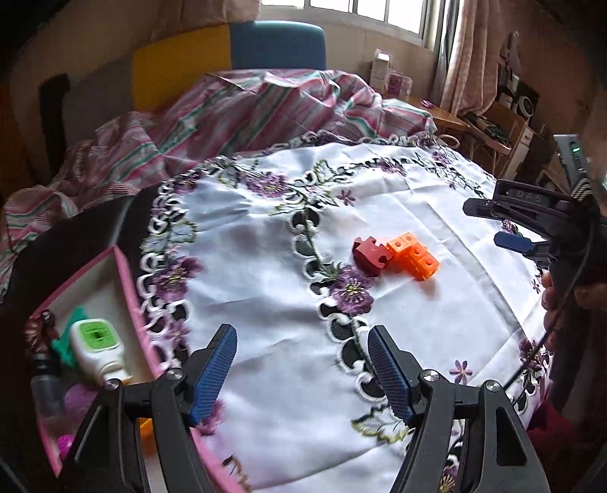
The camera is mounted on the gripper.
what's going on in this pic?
Black gripper jaws with blue pads are in front of a floral-embroidered white cloth with toy blocks on it, beside a pink-edged box of items, and another handheld device is at the right.
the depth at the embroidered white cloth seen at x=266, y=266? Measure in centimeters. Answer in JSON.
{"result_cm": 24.5}
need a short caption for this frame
A gripper faces a few small toy blocks on a white cloth with floral embroidery.
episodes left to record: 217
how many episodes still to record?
217 episodes
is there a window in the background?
Yes, there's a window at the top of the view.
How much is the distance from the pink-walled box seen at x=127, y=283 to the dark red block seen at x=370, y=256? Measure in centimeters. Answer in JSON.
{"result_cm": 26.5}
